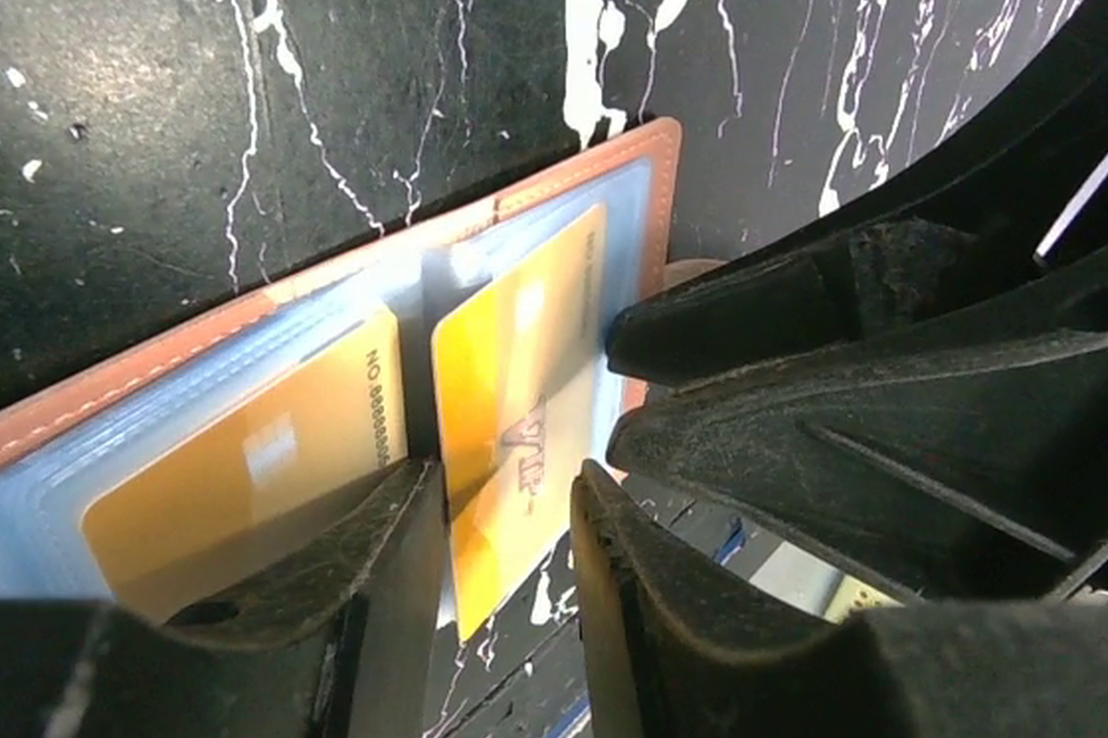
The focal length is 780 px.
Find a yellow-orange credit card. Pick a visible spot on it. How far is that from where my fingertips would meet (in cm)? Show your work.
Where the fingertips would meet: pixel (504, 474), depth ≈ 14.9 cm
Yellow-orange credit card: pixel (248, 487), depth ≈ 10.8 cm
Forward = object depth - fingertip depth = 10.8 - 14.9 = -4.1 cm
Right of the fingertips ≈ -3.5 cm
Down from the fingertips ≈ -0.3 cm
Distance = √(forward² + right² + down²) = √((-4.1)² + (-3.5)² + (-0.3)²) = 5.4 cm
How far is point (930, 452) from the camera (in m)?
0.135
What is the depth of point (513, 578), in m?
0.181
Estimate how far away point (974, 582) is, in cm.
14.5
